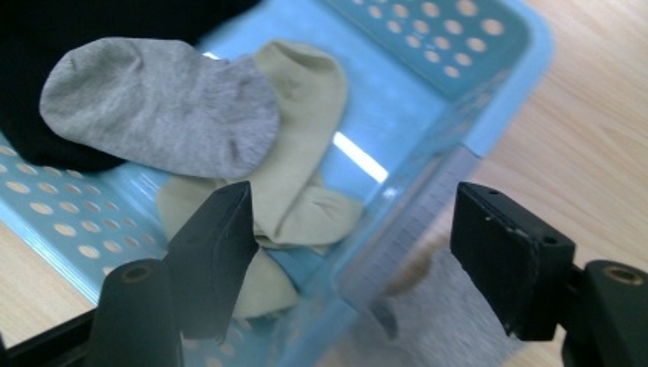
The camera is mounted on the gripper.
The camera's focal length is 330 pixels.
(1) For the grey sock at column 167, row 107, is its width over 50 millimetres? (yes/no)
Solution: Yes
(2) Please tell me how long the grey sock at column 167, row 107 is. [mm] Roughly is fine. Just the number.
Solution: 137
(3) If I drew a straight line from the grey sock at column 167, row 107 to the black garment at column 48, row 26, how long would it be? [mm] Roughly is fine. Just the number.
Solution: 100
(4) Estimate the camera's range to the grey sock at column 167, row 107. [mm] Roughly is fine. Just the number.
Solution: 209
